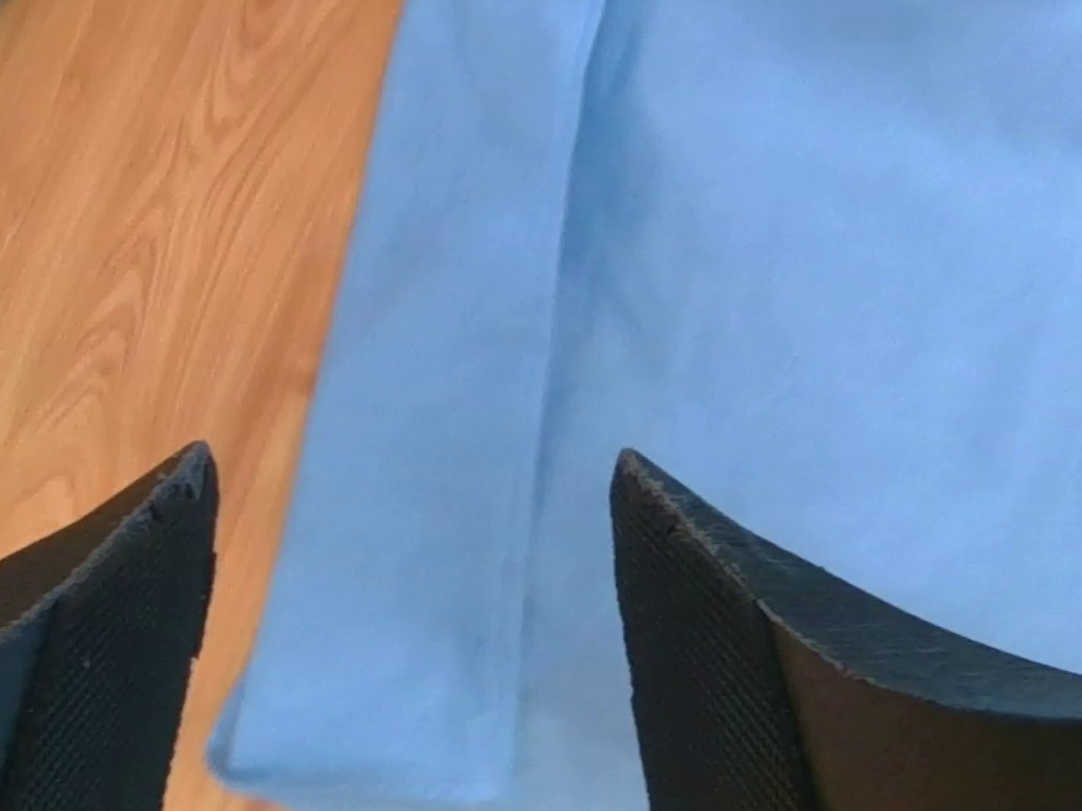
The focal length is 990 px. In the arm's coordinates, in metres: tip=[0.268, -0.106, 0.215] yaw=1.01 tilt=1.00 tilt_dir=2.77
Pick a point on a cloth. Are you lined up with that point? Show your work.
Cloth: at (872, 188)
Where the gripper would land, going straight down: (580, 469)
Offset right in the picture ≈ 0.099 m
Offset up in the picture ≈ 0.096 m
Picture right, in the arm's axes = (cos(yaw), sin(yaw)) = (cos(1.01), sin(1.01)) = (0.532, 0.847)
Picture up, in the arm's axes = (-sin(yaw), cos(yaw)) = (-0.847, 0.532)
Move = offset right · picture right + offset up · picture up = 0.099 · (0.532, 0.847) + 0.096 · (-0.847, 0.532) = (-0.029, 0.135) m
Goal = tip + move = (0.268, -0.106) + (-0.029, 0.135) = (0.239, 0.029) m
Length of the move = √((-0.029)² + 0.135²) = 0.138 m
Lined up (within 0.02 m)? 0.138 ≥ 0.02, so no
